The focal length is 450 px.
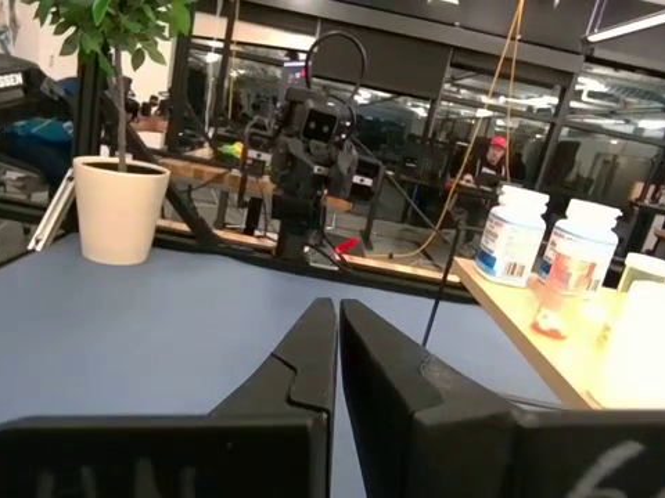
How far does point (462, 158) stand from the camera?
4284 mm

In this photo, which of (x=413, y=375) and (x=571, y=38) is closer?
(x=413, y=375)

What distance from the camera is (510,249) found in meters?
0.395

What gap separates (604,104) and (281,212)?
4.761 metres

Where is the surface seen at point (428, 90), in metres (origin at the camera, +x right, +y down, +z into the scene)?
(0.876, -1.457, 4.234)

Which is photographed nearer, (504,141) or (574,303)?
(574,303)

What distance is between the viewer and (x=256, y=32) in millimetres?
4218

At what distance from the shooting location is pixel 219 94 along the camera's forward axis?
161.51 inches

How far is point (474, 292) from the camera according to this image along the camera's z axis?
39.6cm

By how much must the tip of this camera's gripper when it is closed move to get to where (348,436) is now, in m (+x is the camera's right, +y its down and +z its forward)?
(0.009, 0.142, 0.280)

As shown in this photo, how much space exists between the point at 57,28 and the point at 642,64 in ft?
17.177

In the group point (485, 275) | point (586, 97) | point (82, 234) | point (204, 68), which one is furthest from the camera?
point (586, 97)

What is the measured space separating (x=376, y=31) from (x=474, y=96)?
1.084 m

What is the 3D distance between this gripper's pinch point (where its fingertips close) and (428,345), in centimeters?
51.9

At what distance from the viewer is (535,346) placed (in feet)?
0.915

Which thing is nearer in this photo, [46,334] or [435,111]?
[46,334]

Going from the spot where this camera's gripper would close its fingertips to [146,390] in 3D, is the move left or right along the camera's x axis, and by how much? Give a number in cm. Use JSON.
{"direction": "left", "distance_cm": 16.6}

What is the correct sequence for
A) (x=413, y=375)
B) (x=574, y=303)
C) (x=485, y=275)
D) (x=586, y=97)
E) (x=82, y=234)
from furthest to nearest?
(x=586, y=97) > (x=82, y=234) > (x=485, y=275) > (x=574, y=303) > (x=413, y=375)

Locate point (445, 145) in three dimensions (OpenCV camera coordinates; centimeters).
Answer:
(102.6, -94.6, 423.7)

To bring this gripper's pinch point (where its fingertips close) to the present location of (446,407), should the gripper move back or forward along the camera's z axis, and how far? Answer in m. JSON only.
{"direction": "back", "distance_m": 0.049}

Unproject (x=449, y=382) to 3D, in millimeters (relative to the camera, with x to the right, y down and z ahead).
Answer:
(17, 20, 68)

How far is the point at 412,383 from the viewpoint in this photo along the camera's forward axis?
0.067m

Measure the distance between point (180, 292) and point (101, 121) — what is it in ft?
1.017

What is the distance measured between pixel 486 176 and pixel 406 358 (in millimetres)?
4595

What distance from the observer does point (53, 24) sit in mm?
579

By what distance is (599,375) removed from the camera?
0.816 feet
